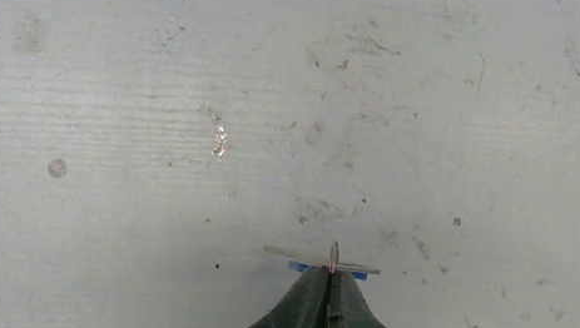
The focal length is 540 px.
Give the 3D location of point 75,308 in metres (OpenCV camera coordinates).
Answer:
(-0.081, 0.055, 0.211)

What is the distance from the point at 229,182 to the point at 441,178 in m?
0.09

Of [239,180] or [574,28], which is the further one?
[574,28]

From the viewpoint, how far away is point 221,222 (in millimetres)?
222

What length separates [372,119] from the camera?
0.24 meters

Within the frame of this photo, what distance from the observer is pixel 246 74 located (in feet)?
0.75

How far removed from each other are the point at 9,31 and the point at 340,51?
0.412 feet

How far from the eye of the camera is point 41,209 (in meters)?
0.21

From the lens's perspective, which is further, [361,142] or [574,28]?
[574,28]

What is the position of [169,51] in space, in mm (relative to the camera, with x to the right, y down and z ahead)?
(-46, -43, 224)

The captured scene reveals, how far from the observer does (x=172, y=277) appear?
0.714 ft

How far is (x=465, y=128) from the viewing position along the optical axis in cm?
24.2

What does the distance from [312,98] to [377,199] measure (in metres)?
0.05

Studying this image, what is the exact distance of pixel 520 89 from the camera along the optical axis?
24.8cm

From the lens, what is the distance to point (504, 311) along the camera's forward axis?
24.0 centimetres

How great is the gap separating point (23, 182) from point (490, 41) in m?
0.20

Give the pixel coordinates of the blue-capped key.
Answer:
(332, 263)

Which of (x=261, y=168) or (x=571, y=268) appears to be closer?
(x=261, y=168)
